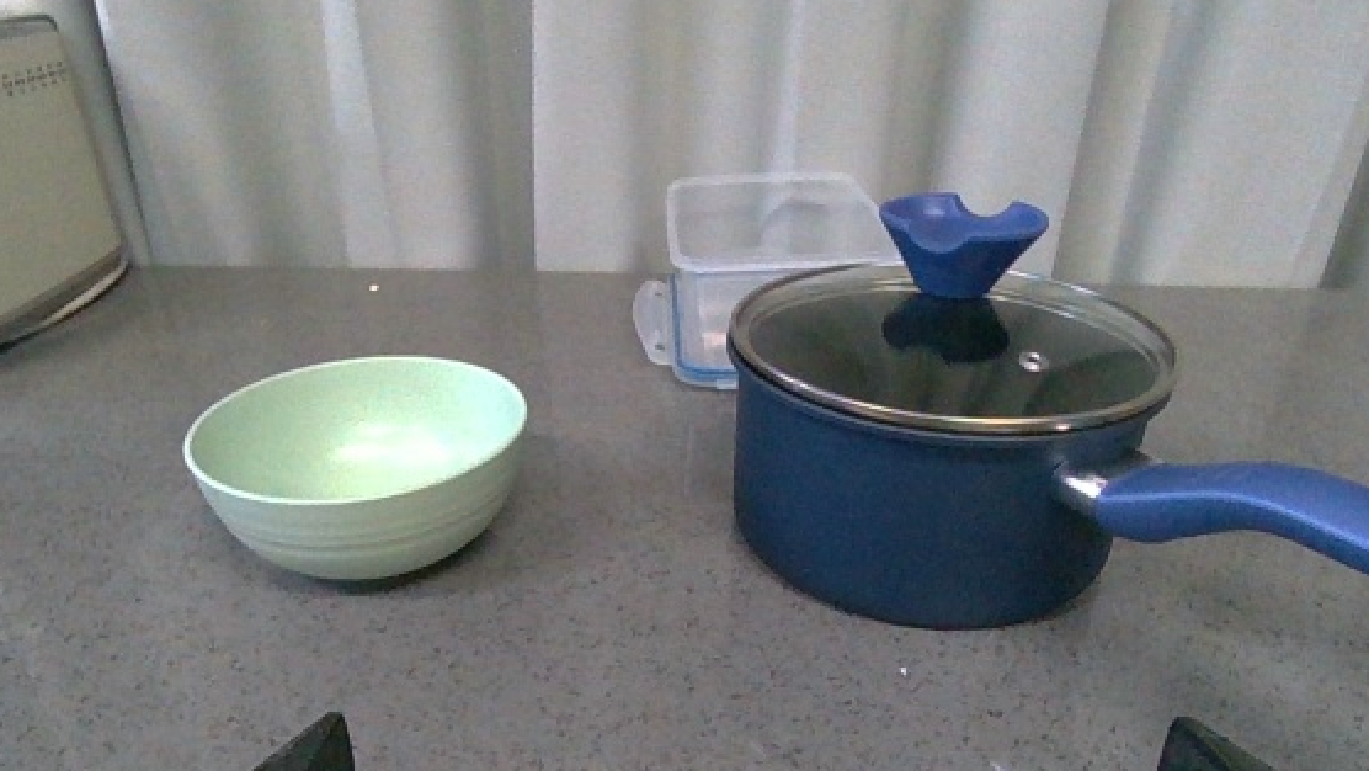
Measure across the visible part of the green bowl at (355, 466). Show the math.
Real span ≈ 12.2 cm
Opposite edges: (188, 468), (515, 468)
Span in pixels = 515 - 188 = 327 px
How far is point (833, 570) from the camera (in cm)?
36.7
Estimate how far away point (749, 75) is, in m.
0.675
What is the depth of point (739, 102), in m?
0.683
